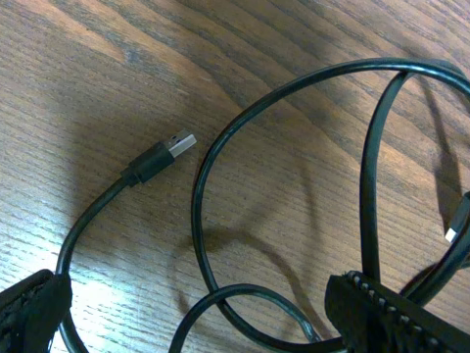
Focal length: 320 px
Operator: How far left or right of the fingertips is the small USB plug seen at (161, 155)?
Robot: Left by 1.7 cm.
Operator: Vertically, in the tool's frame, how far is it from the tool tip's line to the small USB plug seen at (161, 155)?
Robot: Up by 1.7 cm.
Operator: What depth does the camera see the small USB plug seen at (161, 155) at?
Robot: Around 14.4 cm.
